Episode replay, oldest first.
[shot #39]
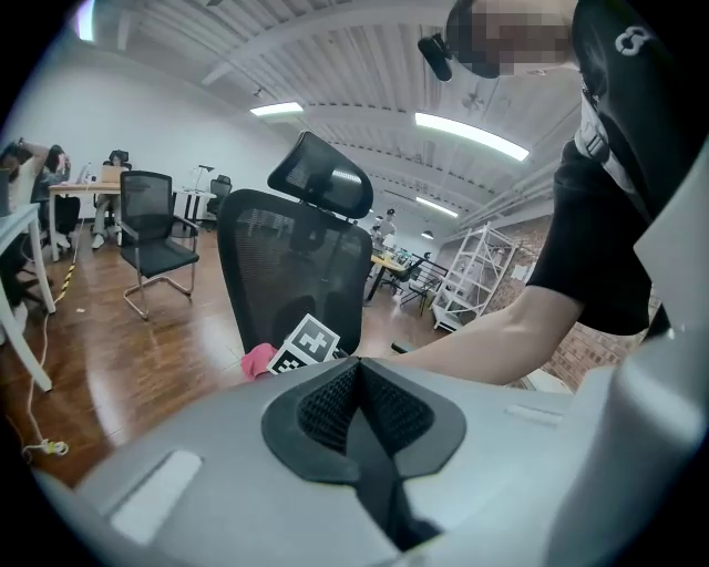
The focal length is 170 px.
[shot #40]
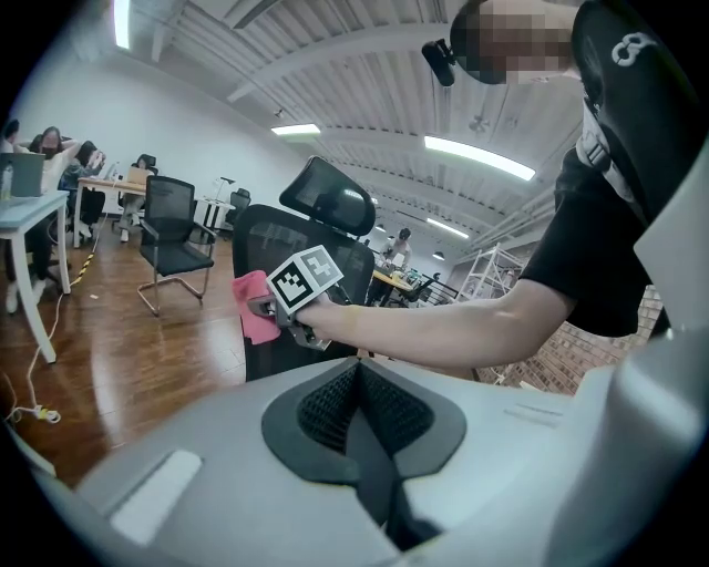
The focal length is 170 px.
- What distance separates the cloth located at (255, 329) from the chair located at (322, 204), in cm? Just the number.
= 38.0
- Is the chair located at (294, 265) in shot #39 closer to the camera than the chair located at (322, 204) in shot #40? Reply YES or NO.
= YES
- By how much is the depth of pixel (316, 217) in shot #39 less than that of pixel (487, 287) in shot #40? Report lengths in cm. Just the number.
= 199.5
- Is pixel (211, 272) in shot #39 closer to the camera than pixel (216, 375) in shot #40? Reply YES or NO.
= NO
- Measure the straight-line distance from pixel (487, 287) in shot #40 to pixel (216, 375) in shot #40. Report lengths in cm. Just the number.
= 355.5
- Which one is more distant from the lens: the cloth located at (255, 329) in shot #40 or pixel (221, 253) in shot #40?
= pixel (221, 253) in shot #40
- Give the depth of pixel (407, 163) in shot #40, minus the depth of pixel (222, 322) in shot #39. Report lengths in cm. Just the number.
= 180.9
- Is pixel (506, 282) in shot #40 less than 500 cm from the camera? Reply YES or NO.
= YES
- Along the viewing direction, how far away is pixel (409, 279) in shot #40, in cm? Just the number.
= 356.9
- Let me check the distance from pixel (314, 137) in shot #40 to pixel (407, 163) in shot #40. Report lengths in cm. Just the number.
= 202.4
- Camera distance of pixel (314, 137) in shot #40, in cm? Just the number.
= 284.5
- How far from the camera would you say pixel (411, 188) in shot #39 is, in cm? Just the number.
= 417.9
